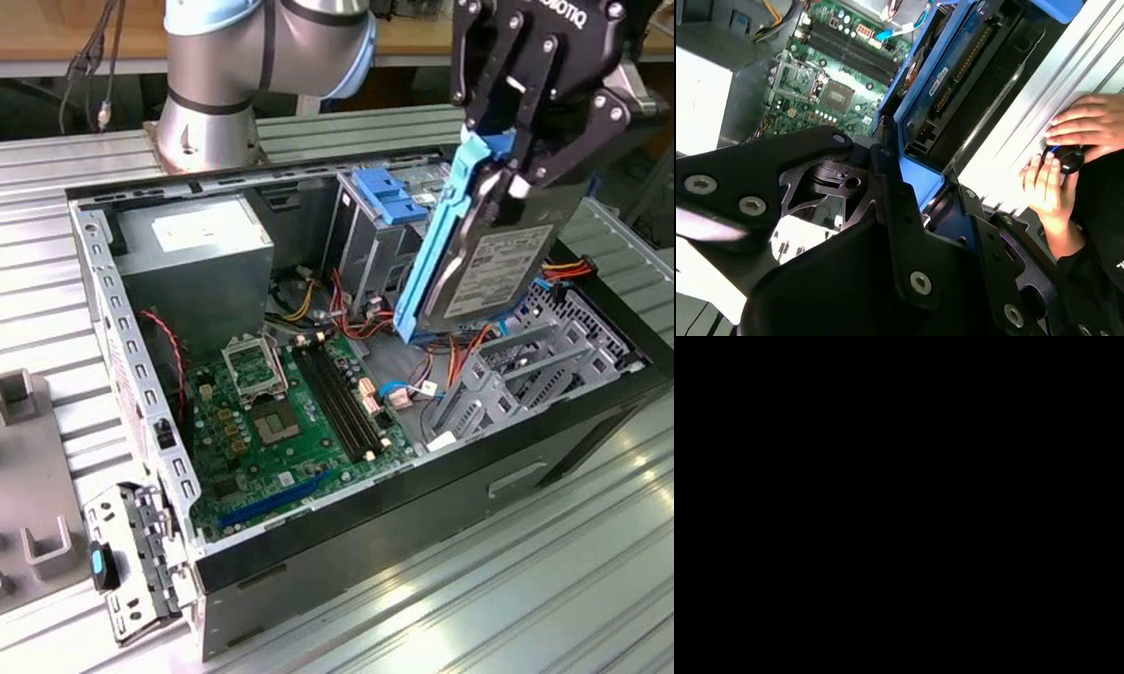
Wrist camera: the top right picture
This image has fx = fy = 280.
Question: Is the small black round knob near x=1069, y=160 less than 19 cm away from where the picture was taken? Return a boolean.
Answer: False

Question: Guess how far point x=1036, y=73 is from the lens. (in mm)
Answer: Approx. 437 mm

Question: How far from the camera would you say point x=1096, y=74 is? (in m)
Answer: Approx. 0.440 m

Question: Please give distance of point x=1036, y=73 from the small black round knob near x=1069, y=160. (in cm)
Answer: Approx. 15.5 cm

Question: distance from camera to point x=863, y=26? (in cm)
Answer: Approx. 37.8 cm

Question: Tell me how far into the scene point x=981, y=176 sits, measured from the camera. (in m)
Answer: Approx. 0.533 m

